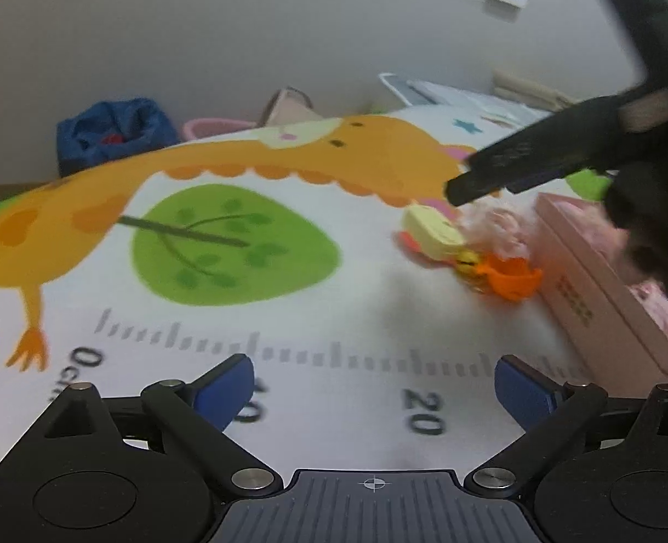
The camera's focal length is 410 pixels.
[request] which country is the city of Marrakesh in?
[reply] Morocco
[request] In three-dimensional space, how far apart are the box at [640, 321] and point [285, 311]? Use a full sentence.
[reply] The segment joining the box at [640, 321] and point [285, 311] has a length of 232 mm.
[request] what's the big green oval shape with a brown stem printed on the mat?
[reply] It's a cartoon tree or leaf printed on the mat.
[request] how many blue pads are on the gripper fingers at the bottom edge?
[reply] There are two blue pads.
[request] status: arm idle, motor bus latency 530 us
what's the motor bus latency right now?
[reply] 530 us
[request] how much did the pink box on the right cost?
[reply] can't tell from a photo
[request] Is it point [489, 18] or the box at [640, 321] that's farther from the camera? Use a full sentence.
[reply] Of the pair point [489, 18] and the box at [640, 321], the one farther out is point [489, 18].
